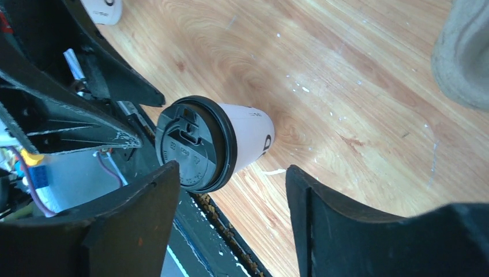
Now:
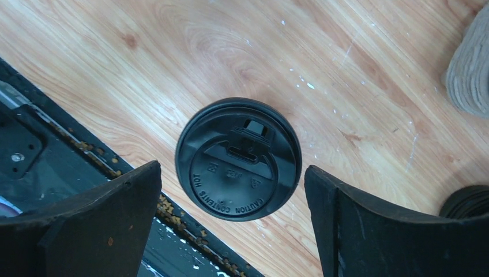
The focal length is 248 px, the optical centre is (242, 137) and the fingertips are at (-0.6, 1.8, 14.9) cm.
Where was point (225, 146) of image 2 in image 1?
[178, 130]
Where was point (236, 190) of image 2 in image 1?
[186, 164]
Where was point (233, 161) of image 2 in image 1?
[184, 141]
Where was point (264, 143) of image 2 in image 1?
[197, 127]
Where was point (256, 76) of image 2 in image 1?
[260, 84]
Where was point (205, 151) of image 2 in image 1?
[168, 133]
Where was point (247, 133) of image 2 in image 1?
[187, 119]
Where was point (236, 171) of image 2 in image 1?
[185, 149]
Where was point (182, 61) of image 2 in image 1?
[209, 77]
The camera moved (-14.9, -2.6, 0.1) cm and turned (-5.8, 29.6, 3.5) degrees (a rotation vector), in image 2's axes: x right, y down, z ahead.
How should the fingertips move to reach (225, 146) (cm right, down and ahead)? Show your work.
Same point in image 1: (178, 130)
Lens distortion: small
With the camera's turn undone = (178, 130) rotated by (5.8, -29.6, -3.5) degrees = (-1, 107)
Shift in x = -1 - 225 = -226 px
Pixels from centre = -1 - 242 = -243 px
Depth = (focal length × move right - pixels from centre × move ahead) / shift = (248 × (-14.9) - (-243) × 0.1) / (-226) = (-3695.2 - (-24.3)) / (-226) = -3670.9 / (-226) = 16.2 cm
Right of the camera = (x - centre x) × depth / focal length = (225 - 242) × 16.2 / 248 = -1.1 cm
Down from the camera = (y - centre y) × depth / focal length = (146 - 137) × 16.2 / 248 = 0.6 cm
Offset = (right, down, depth) - fingertips = (-1.1, 0.6, 16.2) - (-0.6, 1.8, 14.9) = (-0.5, -1.2, 1.3) cm
Between the fingers? no
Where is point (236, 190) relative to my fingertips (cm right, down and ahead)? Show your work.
Same point in image 1: (186, 164)
Lens distortion: small
With the camera's turn undone = (186, 164) rotated by (5.8, -29.6, -3.5) degrees = (19, 152)
Shift in x = 19 - 236 = -217 px
Pixels from centre = 19 - 242 = -223 px
Depth = (focal length × move right - pixels from centre × move ahead) / shift = (248 × (-14.9) - (-223) × 0.1) / (-217) = (-3695.2 - (-22.3)) / (-217) = -3672.9 / (-217) = 16.9 cm
Right of the camera = (x - centre x) × depth / focal length = (236 - 242) × 16.9 / 248 = -0.4 cm
Down from the camera = (y - centre y) × depth / focal length = (190 - 137) × 16.9 / 248 = 3.6 cm
Offset = (right, down, depth) - fingertips = (-0.4, 3.6, 16.9) - (-0.6, 1.8, 14.9) = (0.2, 1.8, 2.0) cm
Between the fingers? no
